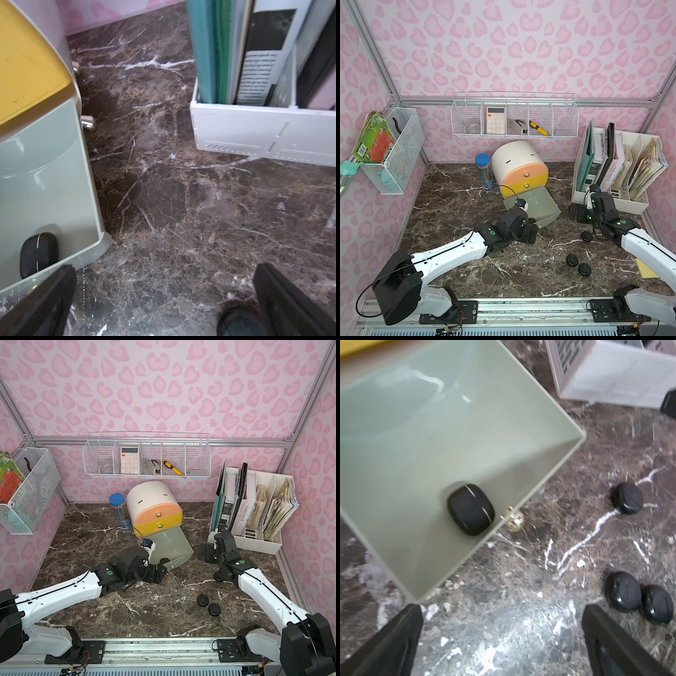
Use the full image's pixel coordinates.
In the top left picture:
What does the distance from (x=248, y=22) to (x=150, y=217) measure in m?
0.211

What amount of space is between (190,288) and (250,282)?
0.210 feet

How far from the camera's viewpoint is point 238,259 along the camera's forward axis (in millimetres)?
207

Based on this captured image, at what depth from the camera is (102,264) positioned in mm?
235

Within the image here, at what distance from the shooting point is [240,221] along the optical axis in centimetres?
21.7

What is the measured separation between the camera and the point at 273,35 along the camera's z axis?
165 millimetres

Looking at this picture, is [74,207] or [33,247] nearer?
[33,247]

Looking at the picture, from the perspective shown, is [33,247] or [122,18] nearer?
[33,247]

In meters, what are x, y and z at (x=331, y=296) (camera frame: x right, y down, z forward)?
(0.154, 0.113, 0.182)

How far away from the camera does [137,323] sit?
0.681 feet

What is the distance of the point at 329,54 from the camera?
125 millimetres

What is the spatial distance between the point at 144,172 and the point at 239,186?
0.407ft

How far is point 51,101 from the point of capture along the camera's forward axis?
0.734ft

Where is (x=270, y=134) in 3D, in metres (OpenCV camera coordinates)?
(0.099, -0.030, 0.185)

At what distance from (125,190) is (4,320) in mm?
201

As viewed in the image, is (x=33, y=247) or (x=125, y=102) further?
(x=125, y=102)

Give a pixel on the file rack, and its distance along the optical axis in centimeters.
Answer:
(302, 139), 18.0 centimeters

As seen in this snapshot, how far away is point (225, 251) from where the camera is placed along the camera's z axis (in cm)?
21.2
